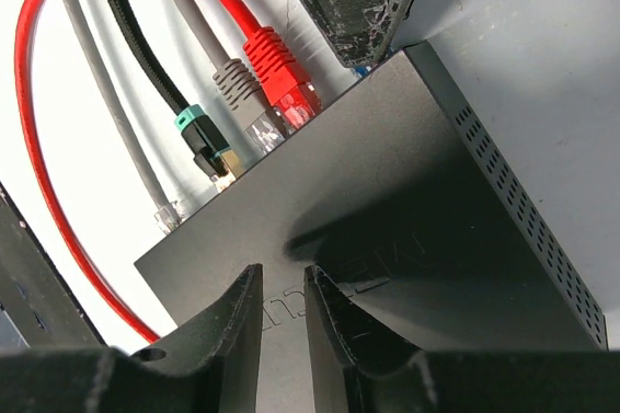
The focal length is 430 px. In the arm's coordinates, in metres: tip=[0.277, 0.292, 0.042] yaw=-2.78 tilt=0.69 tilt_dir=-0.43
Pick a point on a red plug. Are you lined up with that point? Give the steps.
Red plug: pixel (286, 81)
Where the gripper would land if lowered straight down: (294, 263)
Gap right in the image: about -0.006 m
Gap up in the image: about 0.062 m
Image right, in the arm's axes = (cos(yaw), sin(yaw)) = (cos(-2.78), sin(-2.78)) = (-0.935, -0.354)
Image up, in the arm's axes = (-sin(yaw), cos(yaw)) = (0.354, -0.935)
Move = gap right * image right + gap up * image up = -0.006 * (-0.935, -0.354) + 0.062 * (0.354, -0.935) = (0.028, -0.056) m
Goal = tip + move = (0.277, 0.292) + (0.028, -0.056) = (0.305, 0.236) m
Distance to move = sqrt(0.028^2 + (-0.056)^2) = 0.063 m
Lined up (within 0.02 m)? 0.063 >= 0.02, so no
